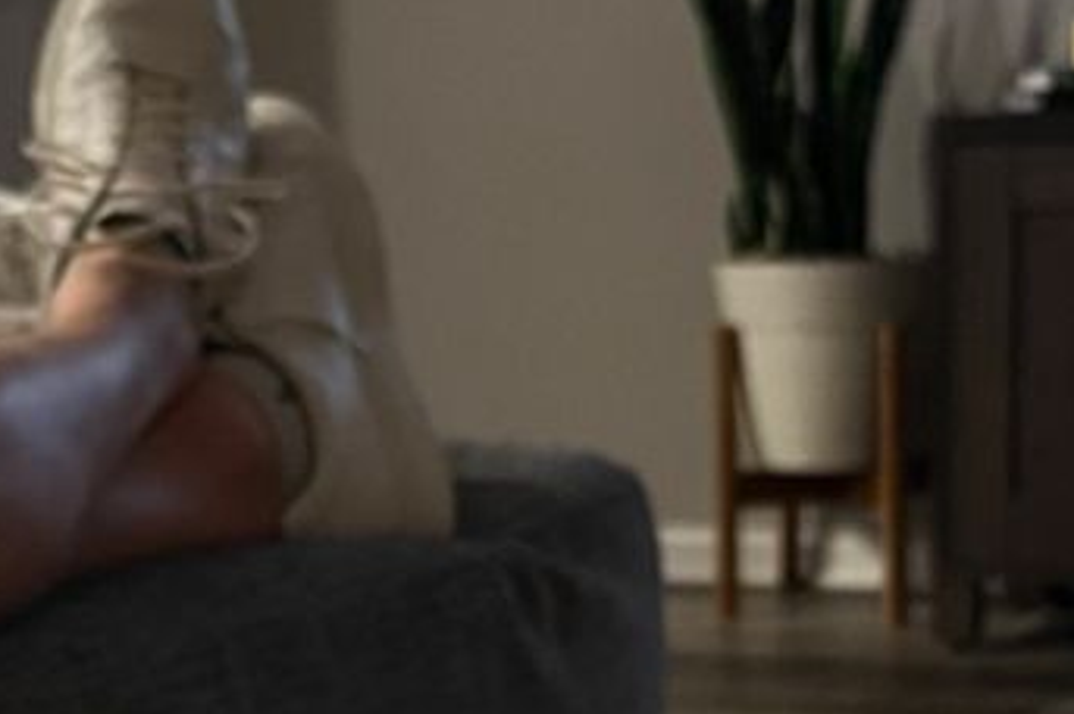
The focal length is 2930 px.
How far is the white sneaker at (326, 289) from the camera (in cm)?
191.5
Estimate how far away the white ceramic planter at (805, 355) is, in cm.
393.8
